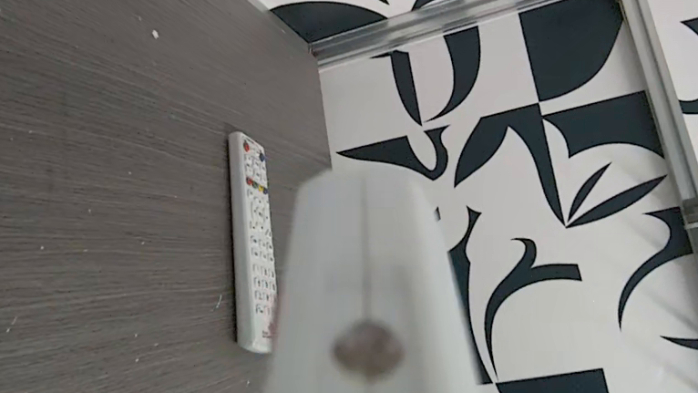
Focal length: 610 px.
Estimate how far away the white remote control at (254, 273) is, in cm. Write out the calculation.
Physical size ≈ 18.1 cm
Edge pixels: (248, 138), (258, 352)
Size in pixels = sqrt((258 - 248)^2 + (352 - 138)^2) = 214 px
Distance from the camera = focal length * physical size / size in pixels = 610 * 18.1 / 214 = 51.6 cm
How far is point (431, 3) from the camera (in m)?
0.901
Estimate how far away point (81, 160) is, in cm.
39.0
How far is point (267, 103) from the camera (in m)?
0.692
